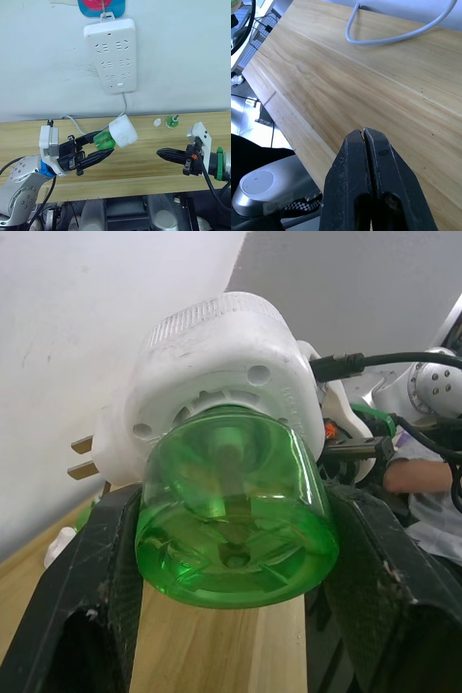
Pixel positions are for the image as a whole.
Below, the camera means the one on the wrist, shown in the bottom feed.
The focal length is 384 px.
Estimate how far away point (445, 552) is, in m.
0.921
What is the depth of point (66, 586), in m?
0.061
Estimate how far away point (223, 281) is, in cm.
66.1
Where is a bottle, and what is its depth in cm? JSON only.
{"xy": [231, 521], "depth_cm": 7.5}
